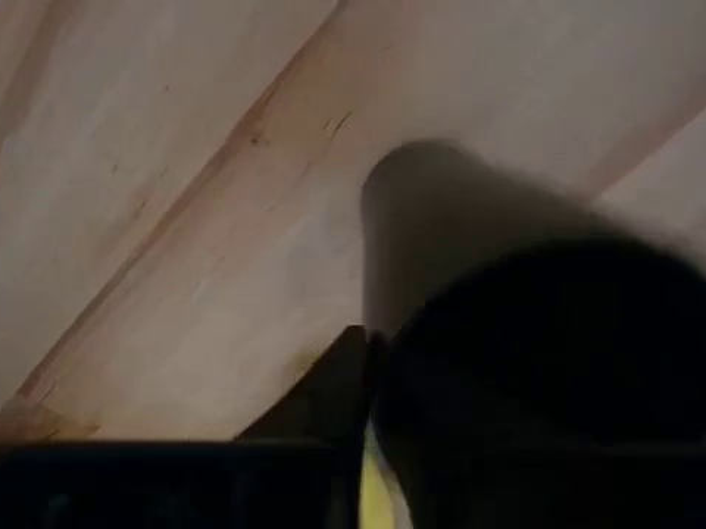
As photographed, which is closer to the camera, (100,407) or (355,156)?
(355,156)

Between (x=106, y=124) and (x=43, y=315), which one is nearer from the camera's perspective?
(x=106, y=124)

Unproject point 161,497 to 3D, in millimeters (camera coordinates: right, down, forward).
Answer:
(-14, 17, 35)

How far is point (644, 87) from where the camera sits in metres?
0.204

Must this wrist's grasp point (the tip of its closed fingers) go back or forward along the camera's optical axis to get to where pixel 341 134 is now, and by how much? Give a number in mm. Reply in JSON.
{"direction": "forward", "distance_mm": 91}

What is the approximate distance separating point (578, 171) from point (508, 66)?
0.192 feet

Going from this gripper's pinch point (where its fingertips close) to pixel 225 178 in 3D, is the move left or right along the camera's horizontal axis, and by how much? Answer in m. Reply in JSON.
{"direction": "left", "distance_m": 0.061}

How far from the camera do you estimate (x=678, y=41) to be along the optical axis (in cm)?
19.7

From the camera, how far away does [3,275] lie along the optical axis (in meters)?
0.213

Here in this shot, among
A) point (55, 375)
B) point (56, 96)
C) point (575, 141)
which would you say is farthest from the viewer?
point (55, 375)

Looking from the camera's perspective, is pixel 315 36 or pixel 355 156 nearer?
pixel 315 36

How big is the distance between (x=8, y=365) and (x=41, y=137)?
4.86 inches

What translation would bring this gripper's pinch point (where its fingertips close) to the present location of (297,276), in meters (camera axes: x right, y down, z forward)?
(-0.032, -0.014, 0.118)

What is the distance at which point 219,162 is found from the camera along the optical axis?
0.201 meters

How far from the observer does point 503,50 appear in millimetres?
192

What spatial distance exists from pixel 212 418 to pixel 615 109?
249 mm

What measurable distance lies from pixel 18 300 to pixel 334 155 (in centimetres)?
16.6

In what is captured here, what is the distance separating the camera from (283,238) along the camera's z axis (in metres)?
0.218

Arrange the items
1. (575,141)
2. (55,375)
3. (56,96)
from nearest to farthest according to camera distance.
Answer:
(56,96), (575,141), (55,375)

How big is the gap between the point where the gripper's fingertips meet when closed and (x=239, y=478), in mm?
77

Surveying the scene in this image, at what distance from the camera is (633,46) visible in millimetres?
196

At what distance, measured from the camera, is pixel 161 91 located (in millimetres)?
186

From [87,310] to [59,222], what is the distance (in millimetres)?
46

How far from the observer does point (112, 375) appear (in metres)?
0.243

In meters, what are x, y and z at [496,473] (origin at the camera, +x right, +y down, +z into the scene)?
(0.016, 0.023, 0.052)

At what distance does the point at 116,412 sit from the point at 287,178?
0.533 feet

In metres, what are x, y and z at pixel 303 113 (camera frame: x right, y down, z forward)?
(-0.021, -0.062, 0.195)
